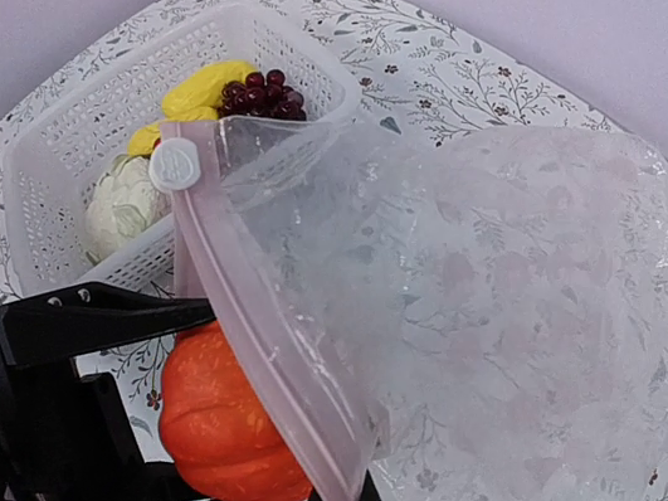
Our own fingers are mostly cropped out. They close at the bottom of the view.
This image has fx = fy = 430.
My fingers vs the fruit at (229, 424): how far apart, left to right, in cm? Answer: 3.2 to the left
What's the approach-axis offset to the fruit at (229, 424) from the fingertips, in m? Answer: 0.021
